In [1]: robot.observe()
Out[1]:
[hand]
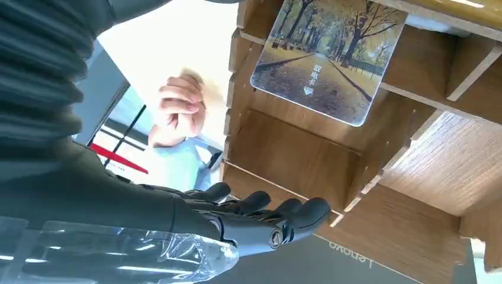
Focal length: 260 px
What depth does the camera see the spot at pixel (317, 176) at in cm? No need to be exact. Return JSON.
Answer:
{"answer_cm": 21}
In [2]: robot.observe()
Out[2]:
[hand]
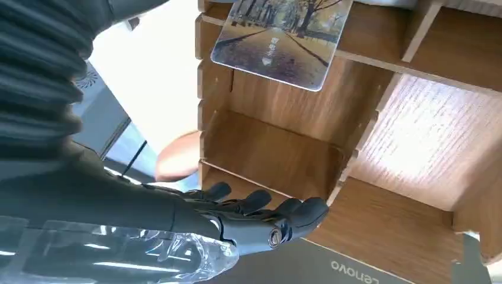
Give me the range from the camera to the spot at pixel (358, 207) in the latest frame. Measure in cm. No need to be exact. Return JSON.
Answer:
{"answer_cm": 21}
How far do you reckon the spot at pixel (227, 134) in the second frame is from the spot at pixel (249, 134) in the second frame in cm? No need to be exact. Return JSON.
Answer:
{"answer_cm": 2}
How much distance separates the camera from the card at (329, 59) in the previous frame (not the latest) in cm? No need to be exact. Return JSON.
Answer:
{"answer_cm": 13}
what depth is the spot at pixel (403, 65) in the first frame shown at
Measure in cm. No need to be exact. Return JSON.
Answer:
{"answer_cm": 13}
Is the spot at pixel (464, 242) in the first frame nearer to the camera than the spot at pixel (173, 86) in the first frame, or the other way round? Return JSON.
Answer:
{"answer": "spot at pixel (464, 242) in the first frame"}
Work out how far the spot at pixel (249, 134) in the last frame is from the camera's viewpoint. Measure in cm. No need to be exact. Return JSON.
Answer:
{"answer_cm": 22}
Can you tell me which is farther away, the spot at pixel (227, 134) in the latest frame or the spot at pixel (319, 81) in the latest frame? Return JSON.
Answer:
{"answer": "spot at pixel (227, 134) in the latest frame"}
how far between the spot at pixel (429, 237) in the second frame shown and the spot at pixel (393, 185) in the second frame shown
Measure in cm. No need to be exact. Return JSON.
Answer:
{"answer_cm": 5}
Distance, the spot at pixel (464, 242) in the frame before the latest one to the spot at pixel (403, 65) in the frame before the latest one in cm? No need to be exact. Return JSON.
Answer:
{"answer_cm": 17}
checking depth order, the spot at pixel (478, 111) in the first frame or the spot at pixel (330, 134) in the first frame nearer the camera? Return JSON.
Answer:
{"answer": "spot at pixel (478, 111) in the first frame"}
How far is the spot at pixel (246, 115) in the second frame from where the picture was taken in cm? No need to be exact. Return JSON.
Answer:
{"answer_cm": 23}
